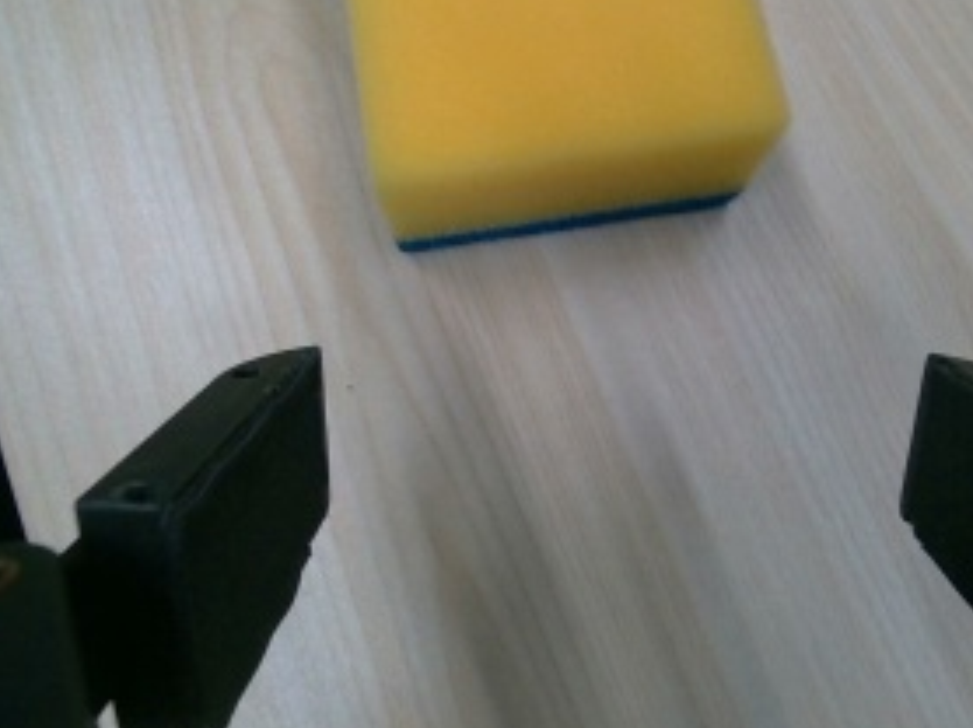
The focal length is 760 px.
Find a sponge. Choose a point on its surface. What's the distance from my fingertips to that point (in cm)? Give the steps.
Where the fingertips would meet: pixel (601, 376), depth ≈ 11.2 cm
Sponge: pixel (558, 61), depth ≈ 12.5 cm
Forward = object depth − fingertip depth = 12.5 − 11.2 = 1.3 cm
Right of the fingertips ≈ -0.6 cm
Down from the fingertips ≈ -5.1 cm
Total distance = √(forward² + right² + down²) = √(1.3² + (-0.6)² + (-5.1)²) = 5.3 cm
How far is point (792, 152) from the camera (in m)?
0.161
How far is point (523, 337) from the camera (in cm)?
15.0
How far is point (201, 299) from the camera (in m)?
0.148
